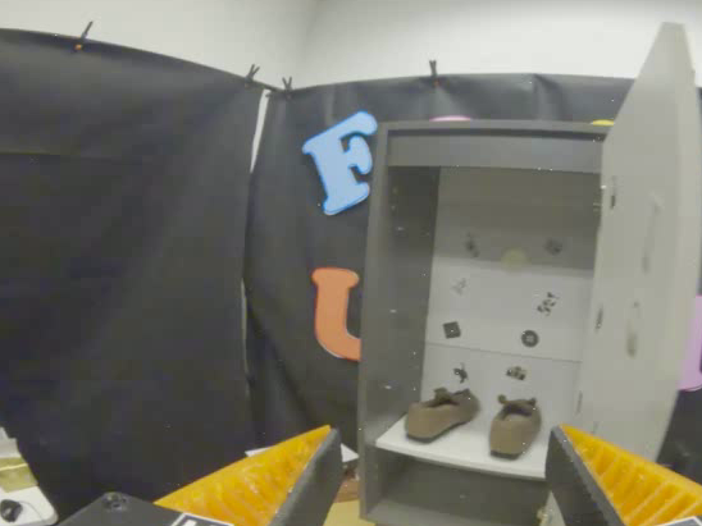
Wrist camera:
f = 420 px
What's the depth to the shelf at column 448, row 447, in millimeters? approx. 673mm
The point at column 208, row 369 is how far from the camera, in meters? approx. 1.270m
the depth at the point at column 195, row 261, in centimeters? approx. 125.9cm
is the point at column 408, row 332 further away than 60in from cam no
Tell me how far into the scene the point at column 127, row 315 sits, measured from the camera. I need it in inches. approx. 43.0in
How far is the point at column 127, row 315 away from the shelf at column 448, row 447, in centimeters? approx. 94.8cm
